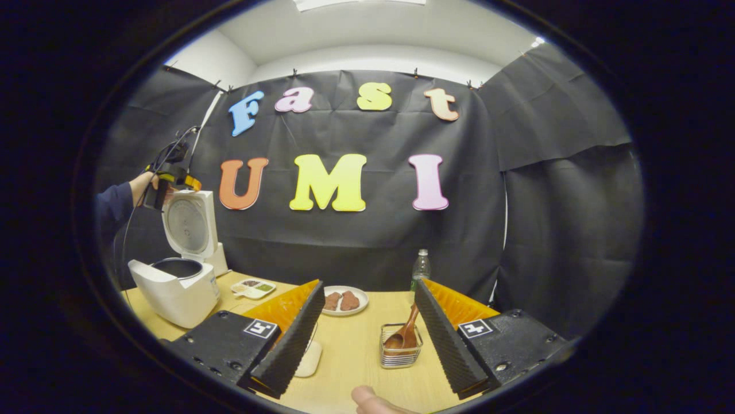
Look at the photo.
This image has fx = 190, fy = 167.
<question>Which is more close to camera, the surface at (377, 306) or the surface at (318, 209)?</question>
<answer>the surface at (377, 306)</answer>
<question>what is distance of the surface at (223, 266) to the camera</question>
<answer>~0.635 metres</answer>
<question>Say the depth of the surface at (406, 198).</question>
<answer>~0.832 metres</answer>
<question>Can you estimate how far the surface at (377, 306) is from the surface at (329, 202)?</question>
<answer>~0.549 metres</answer>
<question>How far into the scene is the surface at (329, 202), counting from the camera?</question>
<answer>~0.842 metres</answer>
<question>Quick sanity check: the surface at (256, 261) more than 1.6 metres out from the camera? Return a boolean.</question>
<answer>false</answer>
